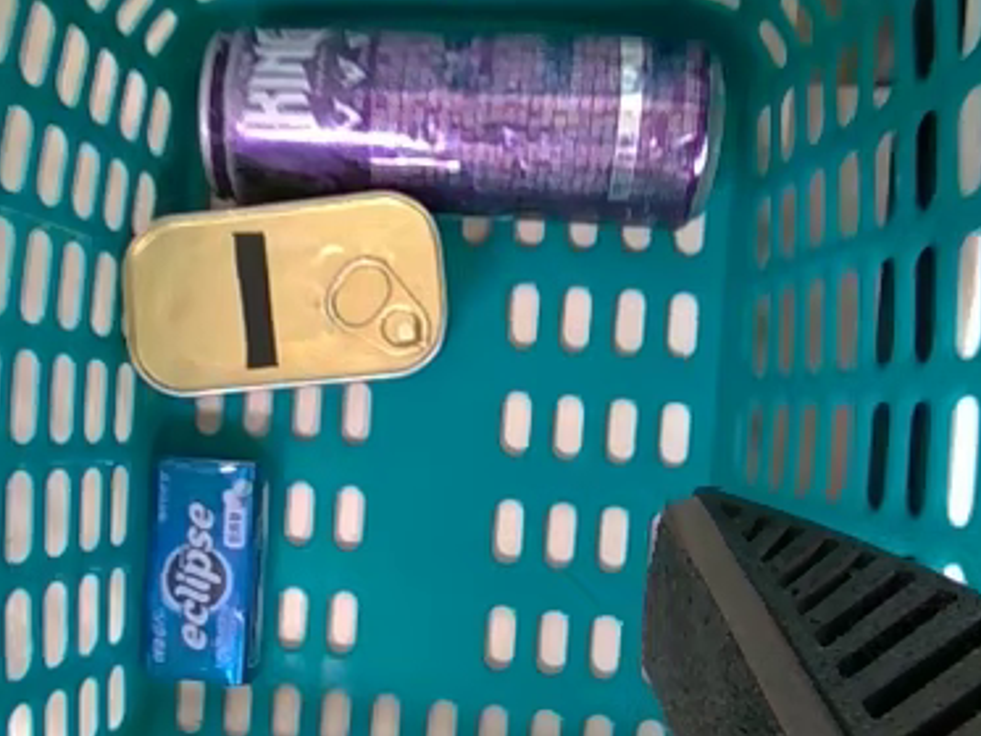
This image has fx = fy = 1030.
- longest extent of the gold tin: 99 mm
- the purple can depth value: 303 mm
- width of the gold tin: 56 mm
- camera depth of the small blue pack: 348 mm
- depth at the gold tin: 318 mm
